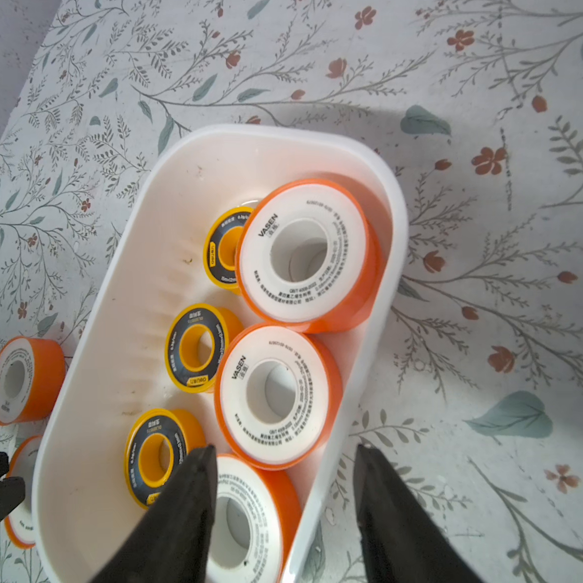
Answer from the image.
Suppose a sheet of paper hides the photo's right half. Would most of the orange sealing-tape roll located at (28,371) be hidden?
(A) no (B) yes
A
After a vertical cut through the gripper's center, which piece, left or right, should I keep to hold on to the orange sealing-tape roll?
(A) left (B) right
A
